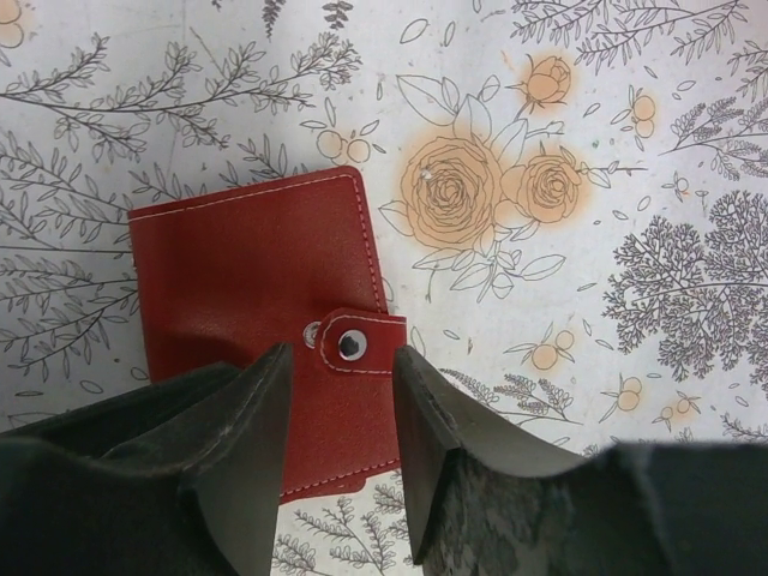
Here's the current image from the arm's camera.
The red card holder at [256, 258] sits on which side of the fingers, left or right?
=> To line up with the red card holder, the gripper must shift left.
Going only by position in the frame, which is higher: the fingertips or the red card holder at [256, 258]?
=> In the frame, the red card holder at [256, 258] appears higher than the fingertips.
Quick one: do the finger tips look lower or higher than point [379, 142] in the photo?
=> In the photo, the finger tips appear lower than point [379, 142].
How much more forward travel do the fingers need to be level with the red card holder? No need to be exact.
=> Along where the gripper points, the separation between its tips and the red card holder is 32 millimetres.
